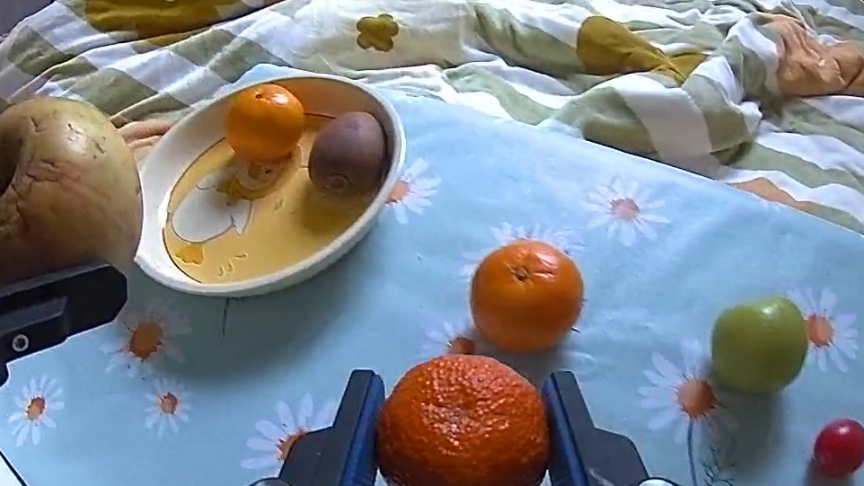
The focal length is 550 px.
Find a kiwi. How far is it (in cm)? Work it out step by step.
Location: (348, 150)
Endpoints: (309, 154), (386, 154)
Span in the image = 386 - 309 = 77 px
Physical span ≈ 5.0 cm
Distance from the camera = focal length · physical span / span in the image = 550 · 5.0 / 77 = 35.7 cm
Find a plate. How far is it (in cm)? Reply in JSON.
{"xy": [229, 226], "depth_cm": 34.9}
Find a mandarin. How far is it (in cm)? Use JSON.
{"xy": [463, 446], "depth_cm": 9.6}
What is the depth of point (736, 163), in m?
0.623
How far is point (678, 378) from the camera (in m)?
0.273
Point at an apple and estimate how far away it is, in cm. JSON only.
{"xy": [44, 190], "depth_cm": 11.7}
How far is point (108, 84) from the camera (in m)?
0.764
